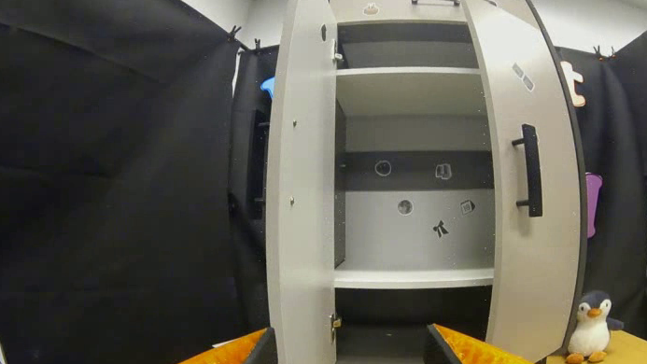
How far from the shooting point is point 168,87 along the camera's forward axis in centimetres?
83.6

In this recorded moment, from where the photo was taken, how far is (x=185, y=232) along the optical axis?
88.1cm

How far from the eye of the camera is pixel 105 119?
0.64 meters

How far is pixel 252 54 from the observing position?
1.20 m

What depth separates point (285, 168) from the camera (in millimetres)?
295

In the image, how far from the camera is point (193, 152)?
0.94 metres

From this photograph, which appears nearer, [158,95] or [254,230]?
[158,95]

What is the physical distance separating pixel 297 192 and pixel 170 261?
70.9 cm

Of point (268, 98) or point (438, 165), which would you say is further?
point (268, 98)

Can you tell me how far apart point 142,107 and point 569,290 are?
115.2 centimetres

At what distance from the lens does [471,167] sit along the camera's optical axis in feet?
2.34

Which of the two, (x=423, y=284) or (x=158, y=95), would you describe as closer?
(x=423, y=284)

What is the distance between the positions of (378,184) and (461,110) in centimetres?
31.6

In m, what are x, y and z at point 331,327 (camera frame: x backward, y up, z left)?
(-0.446, -0.275, -0.010)

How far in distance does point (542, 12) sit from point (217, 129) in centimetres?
184.5

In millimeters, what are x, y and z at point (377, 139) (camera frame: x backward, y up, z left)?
(-774, 129, -142)

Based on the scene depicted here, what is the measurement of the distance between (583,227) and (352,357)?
1.732 ft

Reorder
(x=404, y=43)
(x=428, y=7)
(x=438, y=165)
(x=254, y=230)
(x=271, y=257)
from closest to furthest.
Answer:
(x=271, y=257), (x=428, y=7), (x=404, y=43), (x=438, y=165), (x=254, y=230)

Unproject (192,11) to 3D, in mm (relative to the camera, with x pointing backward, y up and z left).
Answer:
(-868, 727, 503)

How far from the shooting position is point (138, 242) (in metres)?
0.72

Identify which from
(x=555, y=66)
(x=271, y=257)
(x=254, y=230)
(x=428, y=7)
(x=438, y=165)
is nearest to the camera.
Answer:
(x=271, y=257)

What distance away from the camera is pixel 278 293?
0.26 meters

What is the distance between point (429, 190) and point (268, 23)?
59.10 inches
